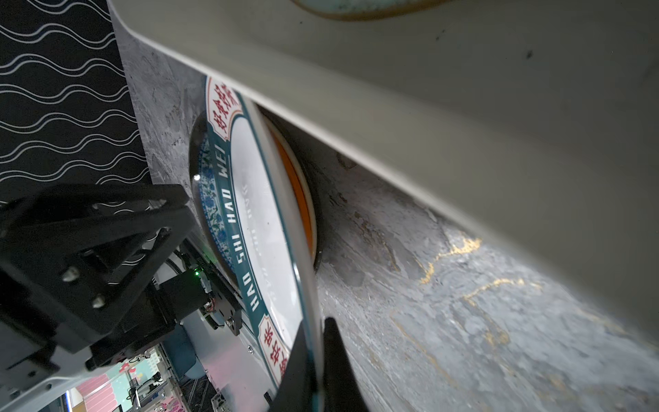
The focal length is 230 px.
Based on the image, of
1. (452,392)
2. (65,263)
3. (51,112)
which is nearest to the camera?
(65,263)

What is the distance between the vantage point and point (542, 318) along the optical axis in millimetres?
96

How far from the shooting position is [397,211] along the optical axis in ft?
0.41

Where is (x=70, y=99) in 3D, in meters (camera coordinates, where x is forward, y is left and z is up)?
(0.406, 0.438, 0.167)

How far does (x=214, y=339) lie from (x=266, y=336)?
0.45m

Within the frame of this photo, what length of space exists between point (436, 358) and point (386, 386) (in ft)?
0.20

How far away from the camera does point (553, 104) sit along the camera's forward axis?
0.07 meters

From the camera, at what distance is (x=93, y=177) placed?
47.1 cm

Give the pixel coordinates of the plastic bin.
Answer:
(427, 106)

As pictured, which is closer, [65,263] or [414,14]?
[414,14]

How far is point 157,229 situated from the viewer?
0.15m

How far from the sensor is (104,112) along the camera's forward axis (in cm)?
44.6

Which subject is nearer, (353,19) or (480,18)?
(480,18)

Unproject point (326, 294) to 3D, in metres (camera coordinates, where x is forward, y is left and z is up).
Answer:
(0.192, -0.007, -0.074)

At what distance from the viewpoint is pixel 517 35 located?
0.248ft

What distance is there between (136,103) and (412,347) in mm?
515

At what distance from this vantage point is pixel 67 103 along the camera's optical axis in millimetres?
405

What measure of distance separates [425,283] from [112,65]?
0.60 meters

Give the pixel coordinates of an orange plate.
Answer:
[301,198]
